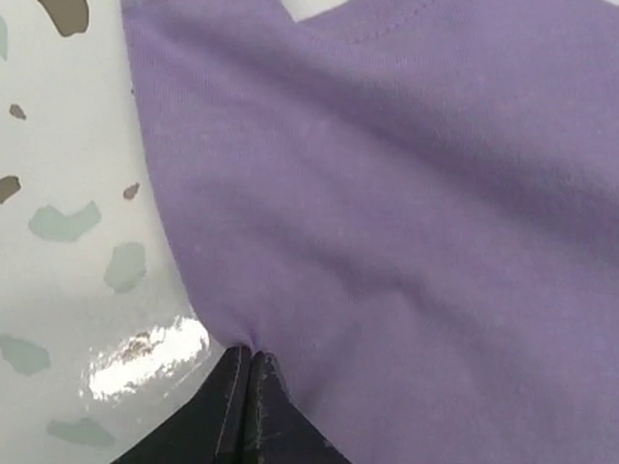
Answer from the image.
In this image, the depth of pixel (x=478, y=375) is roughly 14.9 centimetres.
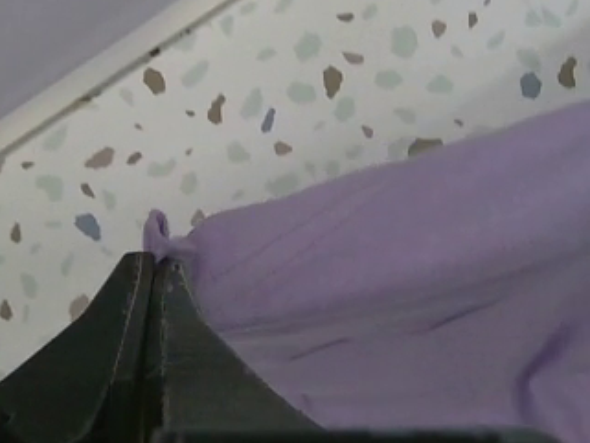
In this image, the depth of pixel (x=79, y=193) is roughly 44.4 centimetres.
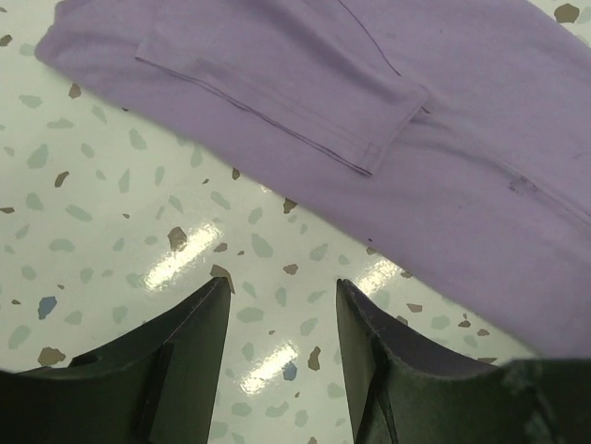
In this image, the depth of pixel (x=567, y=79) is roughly 29.1 centimetres.
